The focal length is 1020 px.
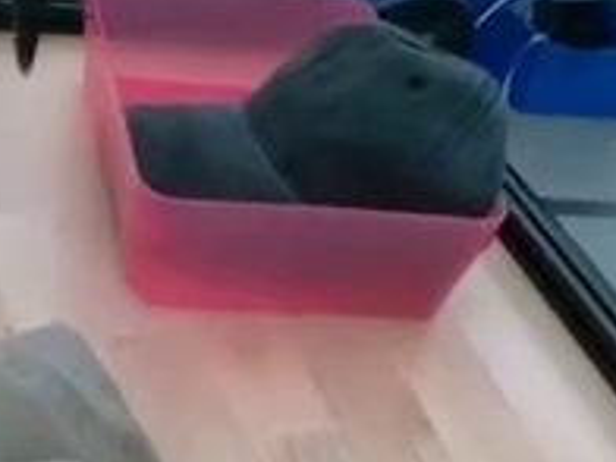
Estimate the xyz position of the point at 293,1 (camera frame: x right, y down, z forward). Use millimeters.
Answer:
(-13, -145, 676)

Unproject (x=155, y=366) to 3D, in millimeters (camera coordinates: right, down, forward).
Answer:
(-71, 62, 459)

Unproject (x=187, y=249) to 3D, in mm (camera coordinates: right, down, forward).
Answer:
(-58, 9, 476)

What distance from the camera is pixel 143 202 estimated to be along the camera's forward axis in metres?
0.46

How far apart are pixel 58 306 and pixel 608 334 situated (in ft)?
0.93

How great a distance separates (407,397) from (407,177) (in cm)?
11.9

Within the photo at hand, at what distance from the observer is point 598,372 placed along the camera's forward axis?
54.7cm

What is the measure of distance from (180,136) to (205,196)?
40 mm

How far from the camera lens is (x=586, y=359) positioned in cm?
55.5

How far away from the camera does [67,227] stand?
1.727 ft

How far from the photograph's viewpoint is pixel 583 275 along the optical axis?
58.6 cm

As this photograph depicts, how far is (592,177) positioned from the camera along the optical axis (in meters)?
2.68

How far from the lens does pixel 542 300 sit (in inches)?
23.19

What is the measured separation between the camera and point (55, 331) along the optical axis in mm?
397

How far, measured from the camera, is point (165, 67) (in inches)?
26.09

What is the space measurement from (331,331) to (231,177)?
0.306ft

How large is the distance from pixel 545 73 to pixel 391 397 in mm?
2449

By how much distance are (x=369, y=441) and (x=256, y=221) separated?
0.11 m
